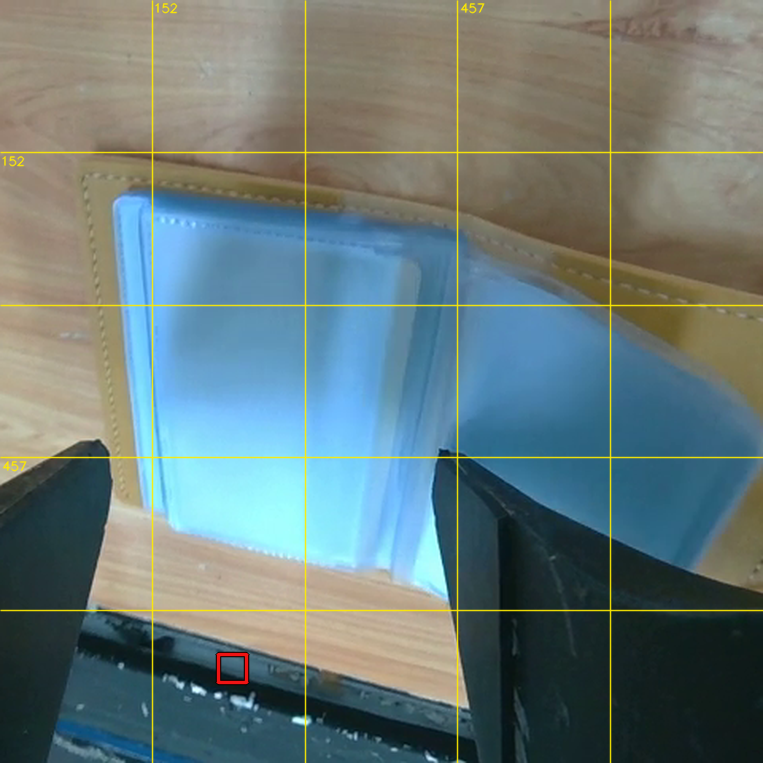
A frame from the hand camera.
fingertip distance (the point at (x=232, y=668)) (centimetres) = 14.5
